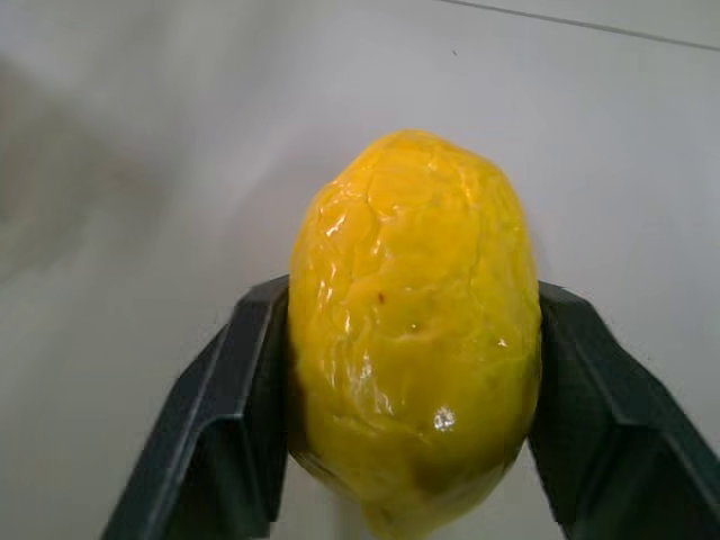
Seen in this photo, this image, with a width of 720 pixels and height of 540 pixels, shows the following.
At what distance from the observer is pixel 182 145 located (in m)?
0.14

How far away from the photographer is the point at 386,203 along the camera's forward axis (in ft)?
0.23

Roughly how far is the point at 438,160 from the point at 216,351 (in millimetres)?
48

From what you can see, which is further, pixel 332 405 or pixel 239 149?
pixel 239 149

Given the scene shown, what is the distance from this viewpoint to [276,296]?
0.08m

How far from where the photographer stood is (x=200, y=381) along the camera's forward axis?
2.46 inches

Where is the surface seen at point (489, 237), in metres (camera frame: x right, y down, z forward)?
(0.021, -0.005, 0.069)

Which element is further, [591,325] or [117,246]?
[117,246]

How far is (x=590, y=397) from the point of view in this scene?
6.2 cm

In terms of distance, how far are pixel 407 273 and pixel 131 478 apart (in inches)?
1.76

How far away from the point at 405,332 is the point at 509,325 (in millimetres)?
16

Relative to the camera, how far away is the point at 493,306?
0.214 feet

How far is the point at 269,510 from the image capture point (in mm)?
68

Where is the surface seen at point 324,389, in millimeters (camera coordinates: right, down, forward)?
(-4, 18, 64)

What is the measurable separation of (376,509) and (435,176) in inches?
2.07

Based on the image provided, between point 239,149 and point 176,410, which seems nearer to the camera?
point 176,410

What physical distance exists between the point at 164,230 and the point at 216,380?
7.3 centimetres

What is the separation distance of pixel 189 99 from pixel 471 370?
0.421ft

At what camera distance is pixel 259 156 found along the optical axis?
13.4cm

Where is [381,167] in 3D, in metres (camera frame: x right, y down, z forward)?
(0.005, -0.017, 0.075)

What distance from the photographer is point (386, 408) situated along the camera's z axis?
0.197 ft
